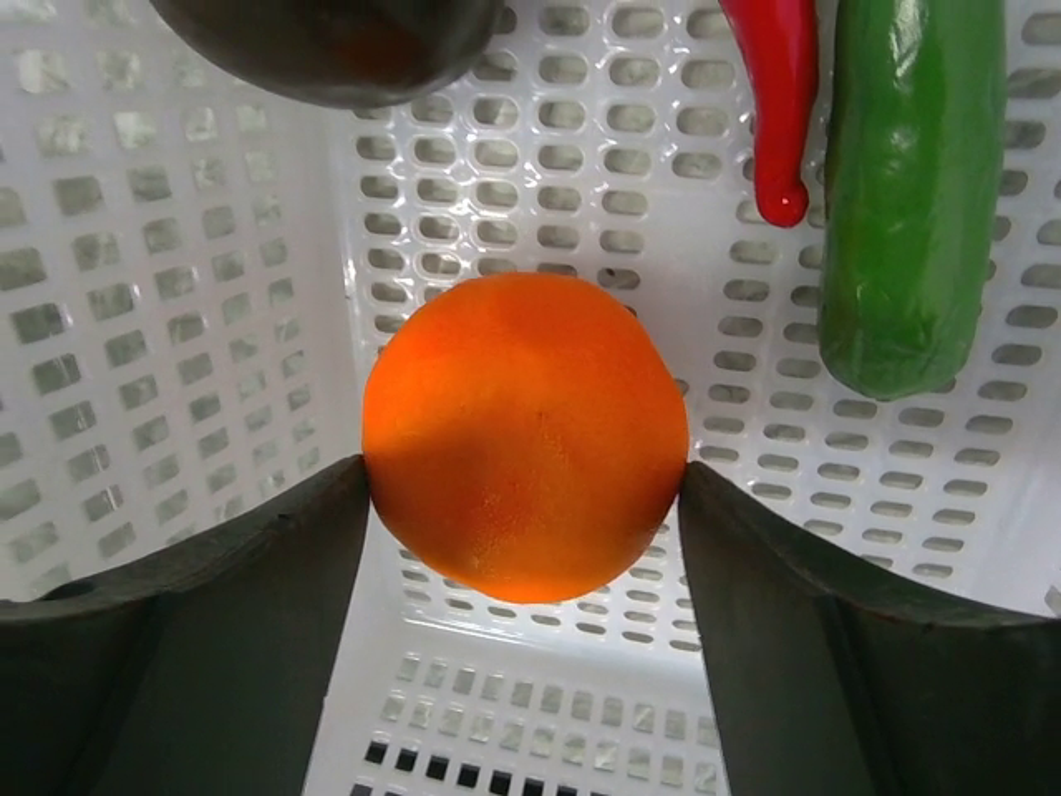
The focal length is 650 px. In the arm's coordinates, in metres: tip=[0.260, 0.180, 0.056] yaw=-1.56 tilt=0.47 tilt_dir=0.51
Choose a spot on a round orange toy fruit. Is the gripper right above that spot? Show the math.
Round orange toy fruit: at (524, 427)
Spot straight below the gripper: (520, 475)
Gap right in the image ~ 0.006 m
Gap up in the image ~ 0.023 m
Image right, in the arm's axes = (cos(yaw), sin(yaw)) = (cos(-1.56), sin(-1.56)) = (0.011, -1.000)
Image up, in the arm's axes = (-sin(yaw), cos(yaw)) = (1.000, 0.011)
Move = gap right * image right + gap up * image up = 0.006 * (0.011, -1.000) + 0.023 * (1.000, 0.011) = (0.023, -0.006) m
Target = tip + move = (0.260, 0.180) + (0.023, -0.006) = (0.283, 0.174) m
Distance to move = sqrt(0.023**2 + (-0.006)**2) = 0.024 m
Lined up (within 0.02 m)? 0.024 >= 0.02, so no
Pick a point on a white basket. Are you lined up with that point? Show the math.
White basket: at (201, 224)
Spot straight below the gripper: (520, 475)
Gap right in the image ~ -0.072 m
Gap up in the image ~ 0.054 m
Image right, in the arm's axes = (cos(yaw), sin(yaw)) = (cos(-1.56), sin(-1.56)) = (0.011, -1.000)
Image up, in the arm's axes = (-sin(yaw), cos(yaw)) = (1.000, 0.011)
Move = gap right * image right + gap up * image up = -0.072 * (0.011, -1.000) + 0.054 * (1.000, 0.011) = (0.053, 0.073) m
Target = tip + move = (0.260, 0.180) + (0.053, 0.073) = (0.313, 0.253) m
Distance to move = sqrt(0.053**2 + 0.073**2) = 0.090 m
Lined up (within 0.02 m)? 0.090 >= 0.02, so no
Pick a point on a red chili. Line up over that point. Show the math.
Red chili: at (775, 32)
Spot straight below the gripper: (520, 475)
Gap right in the image ~ 0.045 m
Gap up in the image ~ 0.090 m
Image right, in the arm's axes = (cos(yaw), sin(yaw)) = (cos(-1.56), sin(-1.56)) = (0.011, -1.000)
Image up, in the arm's axes = (-sin(yaw), cos(yaw)) = (1.000, 0.011)
Move = gap right * image right + gap up * image up = 0.045 * (0.011, -1.000) + 0.090 * (1.000, 0.011) = (0.090, -0.044) m
Target = tip + move = (0.260, 0.180) + (0.090, -0.044) = (0.350, 0.136) m
Distance to move = sqrt(0.090**2 + (-0.044)**2) = 0.100 m
Lined up to begin with (within 0.02 m)? 0.100 >= 0.02, so no
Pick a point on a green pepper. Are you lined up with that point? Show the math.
Green pepper: at (919, 90)
Spot straight below the gripper: (520, 475)
Gap right in the image ~ 0.069 m
Gap up in the image ~ 0.080 m
Image right, in the arm's axes = (cos(yaw), sin(yaw)) = (cos(-1.56), sin(-1.56)) = (0.011, -1.000)
Image up, in the arm's axes = (-sin(yaw), cos(yaw)) = (1.000, 0.011)
Move = gap right * image right + gap up * image up = 0.069 * (0.011, -1.000) + 0.080 * (1.000, 0.011) = (0.081, -0.068) m
Target = tip + move = (0.260, 0.180) + (0.081, -0.068) = (0.341, 0.112) m
Distance to move = sqrt(0.081**2 + (-0.068)**2) = 0.106 m
Lined up (within 0.02 m)? 0.106 >= 0.02, so no
